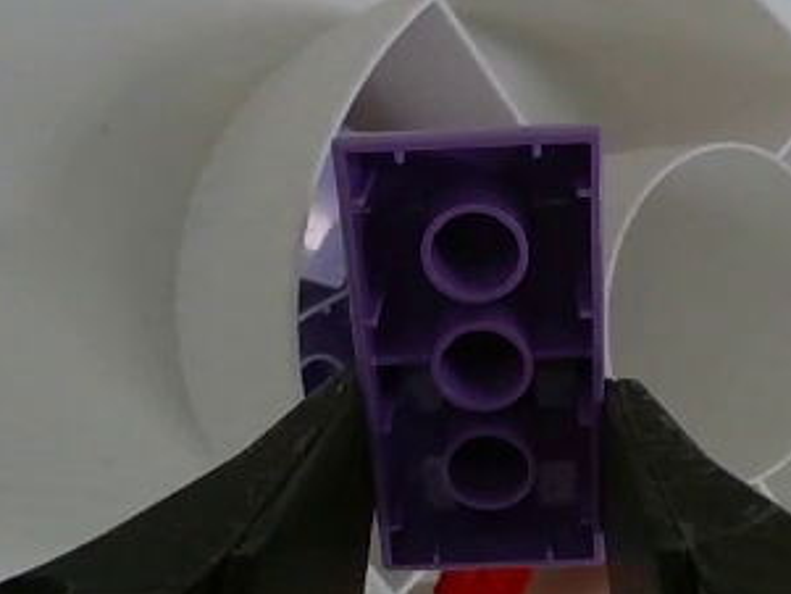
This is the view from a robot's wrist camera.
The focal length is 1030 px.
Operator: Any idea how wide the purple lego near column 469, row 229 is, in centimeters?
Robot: 3.1 cm
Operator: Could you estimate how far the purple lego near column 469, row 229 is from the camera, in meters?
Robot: 0.134 m
